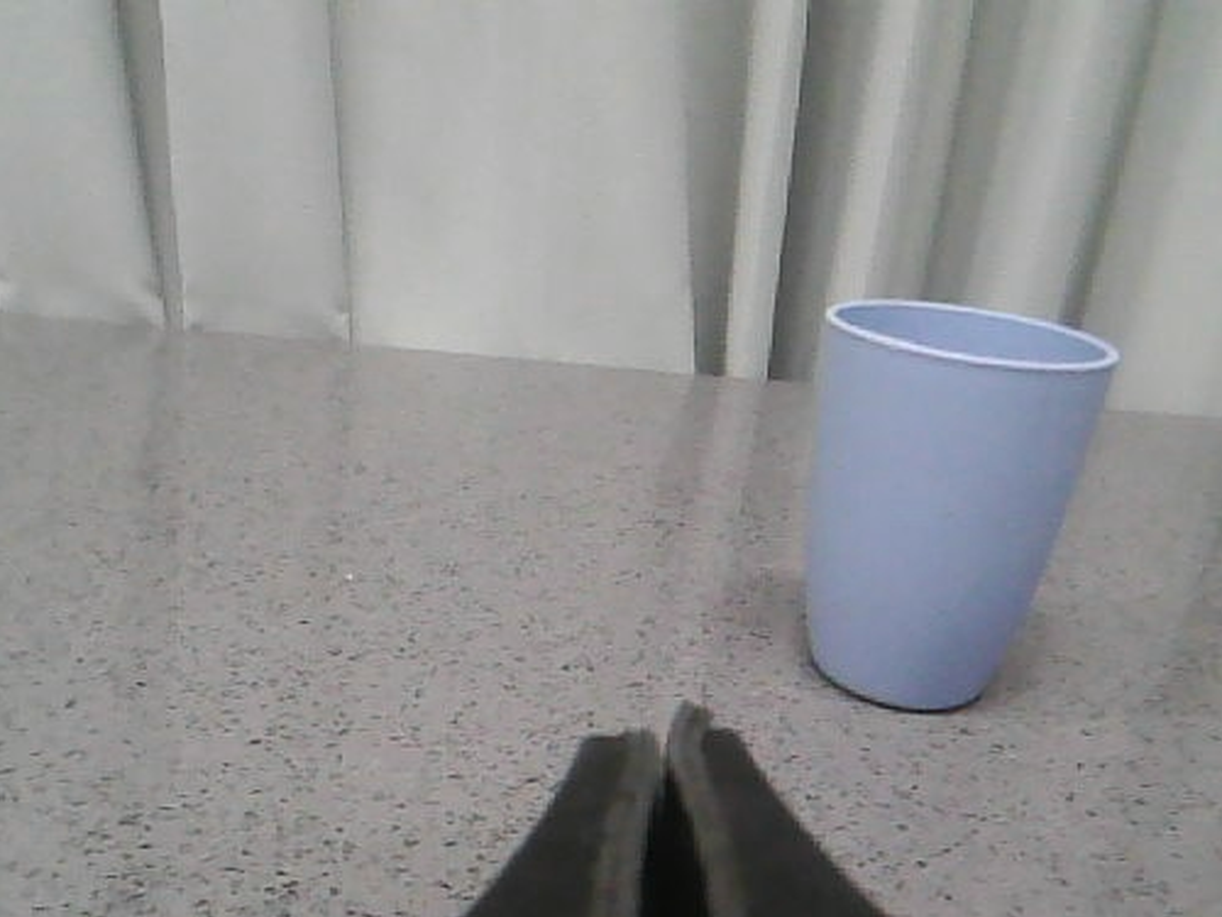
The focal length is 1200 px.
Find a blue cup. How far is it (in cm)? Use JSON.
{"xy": [956, 409], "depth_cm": 29.8}
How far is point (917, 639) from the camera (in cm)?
33.1
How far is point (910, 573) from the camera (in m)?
0.322
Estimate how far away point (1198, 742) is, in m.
0.346
